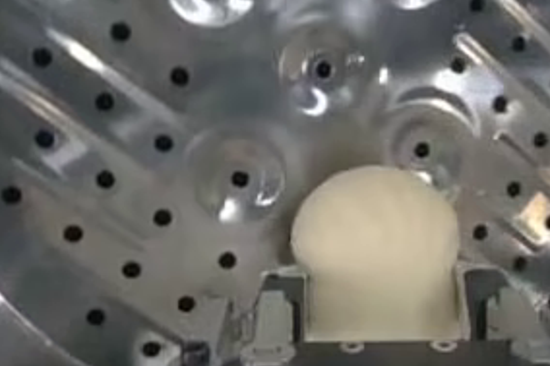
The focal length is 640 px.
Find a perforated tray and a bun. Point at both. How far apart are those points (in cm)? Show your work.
Perforated tray: at (310, 0), depth ≈ 22.9 cm
Bun: at (370, 243), depth ≈ 23.0 cm
Difference in the image plane ≈ 8.9 cm
Depth difference = 23.0 − 22.9 = 0.1 cm
Total distance = √(difference in the image plane² + depth difference²) = √(8.9² + 0.1²) = 8.9 cm
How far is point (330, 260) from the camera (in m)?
0.23
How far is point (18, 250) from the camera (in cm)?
22.1
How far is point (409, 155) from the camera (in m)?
0.25
